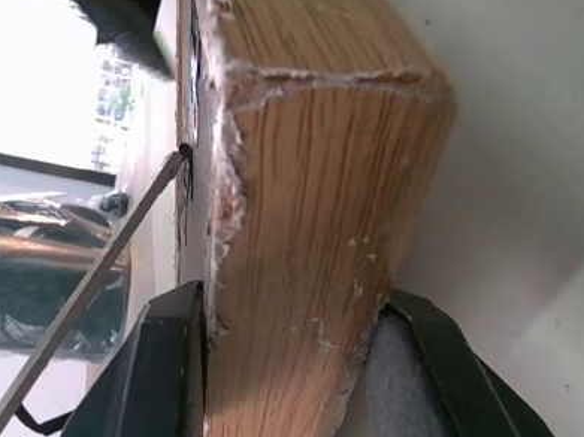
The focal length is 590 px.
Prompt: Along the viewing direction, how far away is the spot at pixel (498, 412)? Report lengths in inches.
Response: Depth: 2.7 inches.

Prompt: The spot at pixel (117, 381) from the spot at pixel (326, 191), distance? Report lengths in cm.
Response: About 3.5 centimetres apart.

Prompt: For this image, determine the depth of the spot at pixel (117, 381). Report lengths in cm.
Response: Estimated at 7.2 centimetres.

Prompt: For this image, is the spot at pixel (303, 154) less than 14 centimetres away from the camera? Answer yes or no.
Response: Yes

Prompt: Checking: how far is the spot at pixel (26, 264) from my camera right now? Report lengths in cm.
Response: 40.9 centimetres, roughly.

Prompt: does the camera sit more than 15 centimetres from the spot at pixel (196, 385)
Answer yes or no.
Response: No

